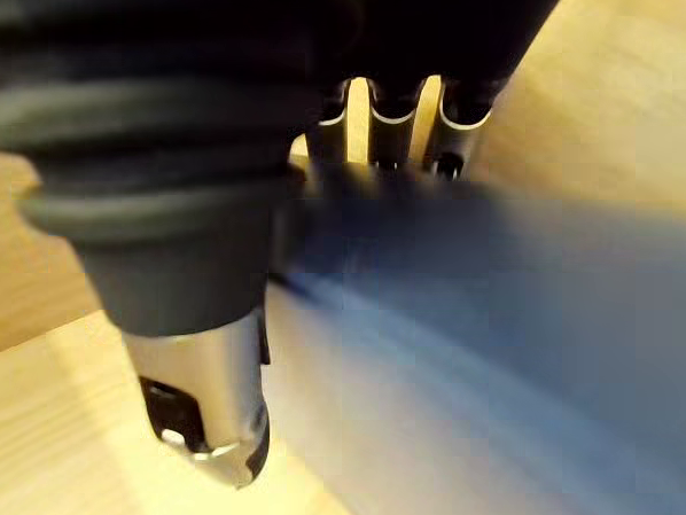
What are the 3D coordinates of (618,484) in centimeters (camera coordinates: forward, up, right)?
(6.4, -4.3, 5.2)

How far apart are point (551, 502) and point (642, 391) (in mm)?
34

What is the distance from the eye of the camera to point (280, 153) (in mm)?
60

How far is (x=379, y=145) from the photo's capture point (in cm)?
13.7

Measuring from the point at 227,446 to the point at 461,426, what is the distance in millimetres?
57

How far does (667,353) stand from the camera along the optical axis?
0.069m

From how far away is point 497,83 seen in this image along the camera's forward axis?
95 millimetres

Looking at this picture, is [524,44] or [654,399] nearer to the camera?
[654,399]

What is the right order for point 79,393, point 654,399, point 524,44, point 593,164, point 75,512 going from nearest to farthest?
1. point 654,399
2. point 524,44
3. point 593,164
4. point 75,512
5. point 79,393

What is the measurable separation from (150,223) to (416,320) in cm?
5.7

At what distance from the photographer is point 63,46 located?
0.042m

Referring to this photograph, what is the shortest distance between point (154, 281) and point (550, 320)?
0.080m

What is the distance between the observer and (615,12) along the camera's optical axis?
10.5cm

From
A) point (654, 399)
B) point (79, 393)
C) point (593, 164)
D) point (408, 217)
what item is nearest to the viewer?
point (654, 399)

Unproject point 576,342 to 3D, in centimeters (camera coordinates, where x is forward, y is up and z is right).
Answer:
(7.2, -1.8, 4.8)

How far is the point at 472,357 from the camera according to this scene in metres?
0.072

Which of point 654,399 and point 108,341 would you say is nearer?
point 654,399

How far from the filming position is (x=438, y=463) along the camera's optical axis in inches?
3.76

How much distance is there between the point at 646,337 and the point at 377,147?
0.334 ft

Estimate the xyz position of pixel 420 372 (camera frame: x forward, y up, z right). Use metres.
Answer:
(0.079, -0.026, 0.018)

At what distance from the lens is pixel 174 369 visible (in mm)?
70

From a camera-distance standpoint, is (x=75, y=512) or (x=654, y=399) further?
(x=75, y=512)

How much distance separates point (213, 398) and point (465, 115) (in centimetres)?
10.9
